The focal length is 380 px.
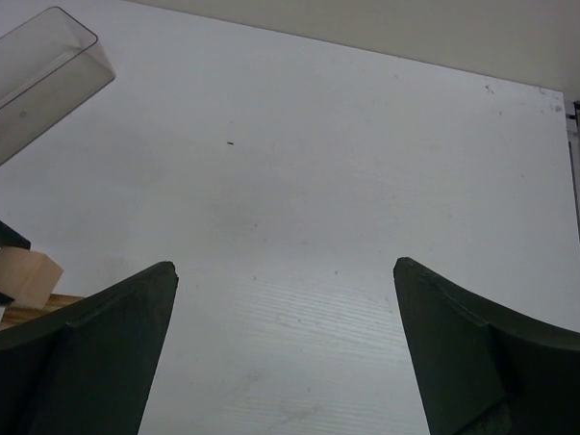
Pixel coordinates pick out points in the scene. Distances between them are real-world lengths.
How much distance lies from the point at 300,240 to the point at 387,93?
23.8 cm

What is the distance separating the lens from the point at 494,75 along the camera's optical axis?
52.5 cm

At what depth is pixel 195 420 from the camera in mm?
348

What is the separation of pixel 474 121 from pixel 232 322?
1.309 feet

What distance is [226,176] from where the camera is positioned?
443mm

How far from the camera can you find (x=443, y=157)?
473 mm

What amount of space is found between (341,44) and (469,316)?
0.519 metres

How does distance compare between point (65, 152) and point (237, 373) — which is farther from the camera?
point (65, 152)

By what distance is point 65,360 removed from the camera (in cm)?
8.0

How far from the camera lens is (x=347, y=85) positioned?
504mm

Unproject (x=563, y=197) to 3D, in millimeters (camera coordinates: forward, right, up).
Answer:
(464, 342, 25)

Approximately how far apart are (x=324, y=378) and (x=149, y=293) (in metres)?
0.289

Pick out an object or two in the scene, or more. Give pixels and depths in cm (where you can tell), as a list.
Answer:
- clear plastic box (37, 72)
- held block (25, 276): 24.3 cm

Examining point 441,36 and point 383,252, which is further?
point 441,36

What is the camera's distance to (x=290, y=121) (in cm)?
47.7

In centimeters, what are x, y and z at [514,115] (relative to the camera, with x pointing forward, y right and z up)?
(50.6, 30.5, 13.9)

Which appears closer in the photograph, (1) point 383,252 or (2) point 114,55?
(1) point 383,252

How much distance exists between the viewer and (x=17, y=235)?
25.3cm
